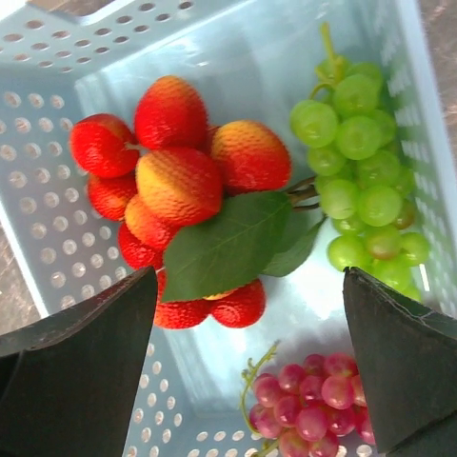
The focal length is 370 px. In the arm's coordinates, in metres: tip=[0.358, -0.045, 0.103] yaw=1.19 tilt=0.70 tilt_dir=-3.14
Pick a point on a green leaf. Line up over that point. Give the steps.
Green leaf: pixel (229, 248)
Where the gripper would land: (267, 251)
Offset right in the picture ~ -0.016 m
Offset up in the picture ~ 0.002 m
Picture right, in the arm's axes = (cos(yaw), sin(yaw)) = (cos(1.19), sin(1.19)) = (0.372, 0.928)
Picture up, in the arm's axes = (-sin(yaw), cos(yaw)) = (-0.928, 0.372)
Move = offset right * picture right + offset up * picture up = -0.016 * (0.372, 0.928) + 0.002 * (-0.928, 0.372) = (-0.008, -0.014) m
Target = tip + move = (0.358, -0.045) + (-0.008, -0.014) = (0.350, -0.059) m
Length of the move = sqrt((-0.008)**2 + (-0.014)**2) = 0.016 m
Lined up before moving (within 0.02 m)? 0.016 < 0.02, so yes
